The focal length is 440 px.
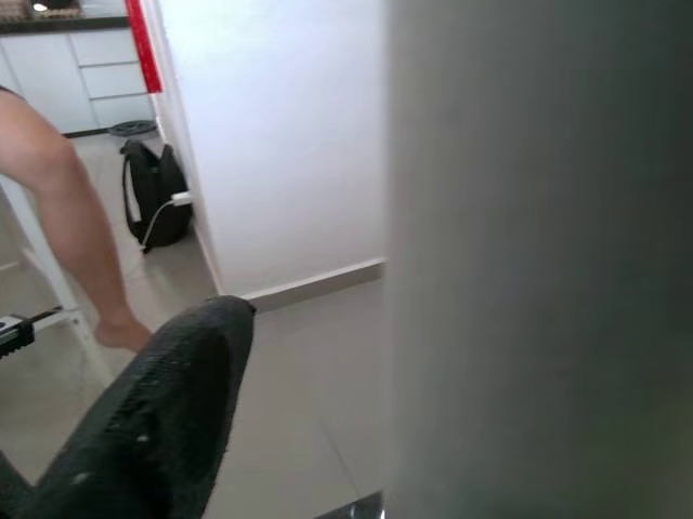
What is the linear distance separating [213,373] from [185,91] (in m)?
1.004

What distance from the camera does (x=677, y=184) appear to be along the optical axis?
0.086 meters

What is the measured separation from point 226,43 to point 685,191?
3.304 feet

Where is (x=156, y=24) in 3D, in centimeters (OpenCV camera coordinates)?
(-42.8, -52.9, 96.6)

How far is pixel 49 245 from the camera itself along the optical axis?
2.951 ft

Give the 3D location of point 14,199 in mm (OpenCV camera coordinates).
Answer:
(-692, -126, 899)

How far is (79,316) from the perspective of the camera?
102.7 centimetres

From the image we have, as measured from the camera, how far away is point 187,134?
3.343ft

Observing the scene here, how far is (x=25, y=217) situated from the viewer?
920 millimetres

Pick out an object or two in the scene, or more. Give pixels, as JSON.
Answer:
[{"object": "black backpack", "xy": [152, 207]}, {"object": "leg", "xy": [78, 211]}]

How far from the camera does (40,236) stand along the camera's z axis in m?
0.943

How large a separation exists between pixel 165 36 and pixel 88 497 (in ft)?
3.417

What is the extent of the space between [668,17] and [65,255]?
104.6cm

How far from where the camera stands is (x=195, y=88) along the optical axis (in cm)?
94.6

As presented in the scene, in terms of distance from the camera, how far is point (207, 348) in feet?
0.256
